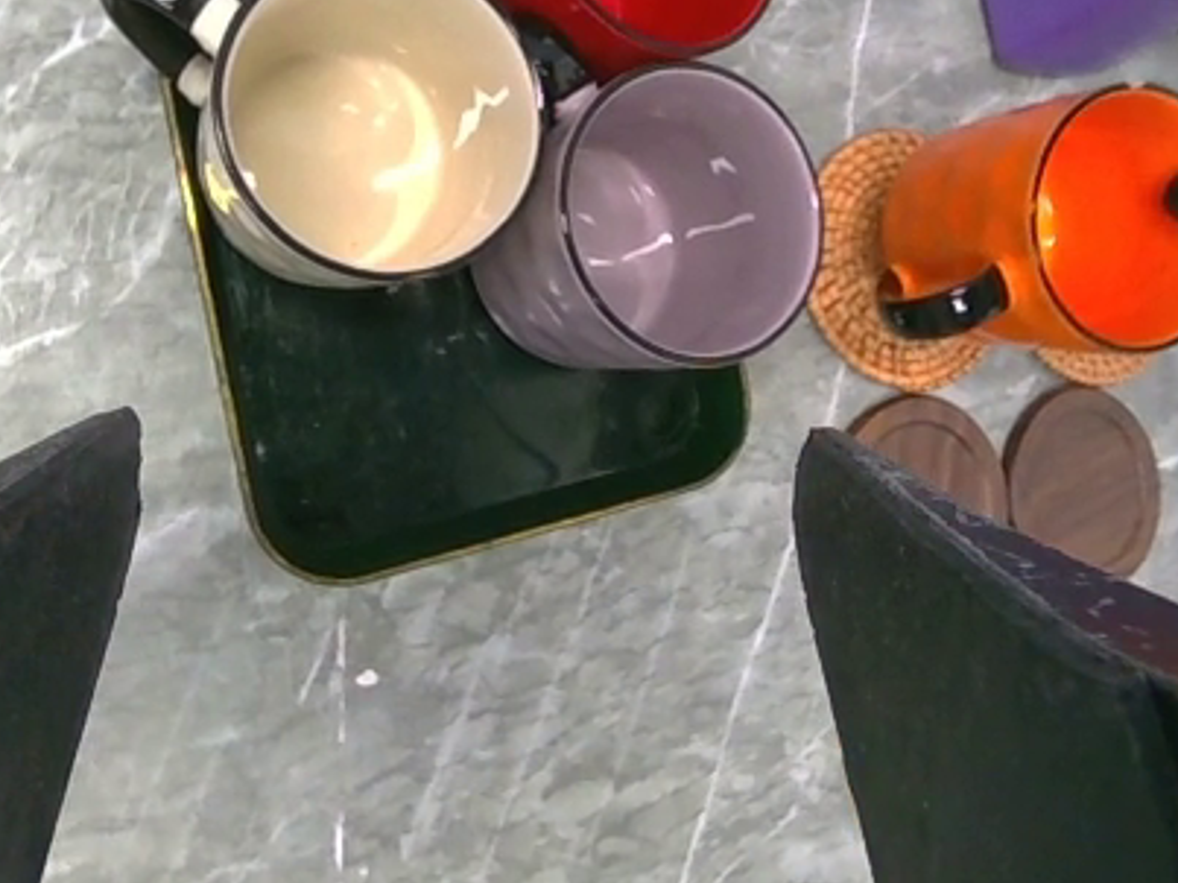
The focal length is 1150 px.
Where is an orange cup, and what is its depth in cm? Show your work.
Location: (1030, 232)
Edges: (1058, 100), (1058, 346)
Apparent span = 346 - 100 = 246 px
True span: about 7.8 cm
Depth = focal length * true span / apparent span = 1150 * 7.8 / 246 = 36.5 cm
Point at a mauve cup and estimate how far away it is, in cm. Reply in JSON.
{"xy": [662, 247], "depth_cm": 41.7}
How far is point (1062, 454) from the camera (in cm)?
48.9
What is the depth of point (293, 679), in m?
0.366
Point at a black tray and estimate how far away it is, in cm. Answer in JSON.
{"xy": [401, 437], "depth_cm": 38.4}
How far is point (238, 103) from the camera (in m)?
0.306
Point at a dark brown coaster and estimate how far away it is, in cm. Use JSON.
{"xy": [1083, 463], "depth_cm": 49.3}
